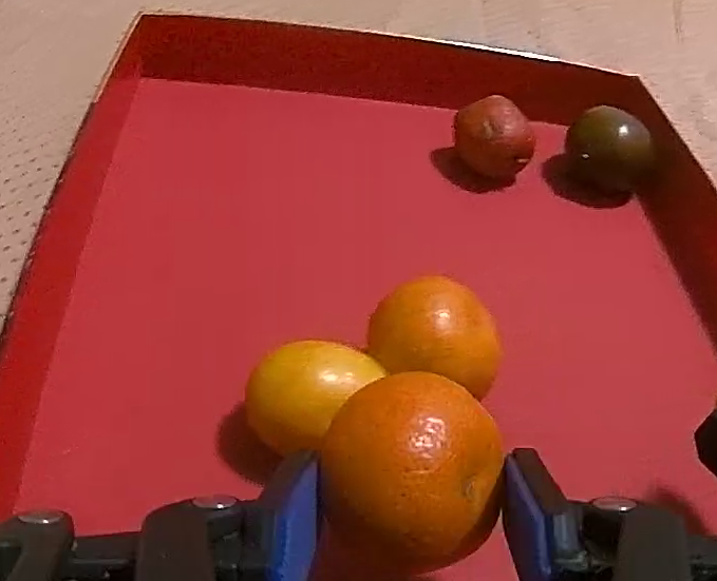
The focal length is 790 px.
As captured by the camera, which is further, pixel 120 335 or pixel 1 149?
pixel 1 149

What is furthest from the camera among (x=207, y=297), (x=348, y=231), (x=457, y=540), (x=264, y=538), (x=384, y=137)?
(x=384, y=137)

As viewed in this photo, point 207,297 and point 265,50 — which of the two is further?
point 265,50

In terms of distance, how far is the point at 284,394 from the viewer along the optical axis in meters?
0.192

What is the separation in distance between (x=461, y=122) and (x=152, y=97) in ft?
0.439

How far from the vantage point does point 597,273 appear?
289mm

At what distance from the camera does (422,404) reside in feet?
0.483

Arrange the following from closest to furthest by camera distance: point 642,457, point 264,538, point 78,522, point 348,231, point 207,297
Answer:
point 264,538
point 78,522
point 642,457
point 207,297
point 348,231

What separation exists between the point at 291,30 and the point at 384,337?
0.601 ft

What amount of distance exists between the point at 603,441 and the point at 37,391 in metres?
0.166

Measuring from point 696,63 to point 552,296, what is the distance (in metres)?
0.259

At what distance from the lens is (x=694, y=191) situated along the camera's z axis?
0.300 meters

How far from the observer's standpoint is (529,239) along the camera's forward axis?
0.298 metres

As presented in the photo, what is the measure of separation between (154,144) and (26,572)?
246mm

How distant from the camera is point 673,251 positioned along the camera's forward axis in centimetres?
30.4

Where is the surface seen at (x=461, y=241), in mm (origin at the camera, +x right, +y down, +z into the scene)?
(38, -18, 292)

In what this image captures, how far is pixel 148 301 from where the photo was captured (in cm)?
24.4

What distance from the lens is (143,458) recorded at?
0.660 ft

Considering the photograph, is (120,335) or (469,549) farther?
(120,335)

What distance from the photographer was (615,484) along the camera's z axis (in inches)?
8.59

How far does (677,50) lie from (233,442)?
38.5cm

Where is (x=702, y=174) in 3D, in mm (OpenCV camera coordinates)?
(138, -47, 296)

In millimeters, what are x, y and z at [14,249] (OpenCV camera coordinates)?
(-116, -14, 248)
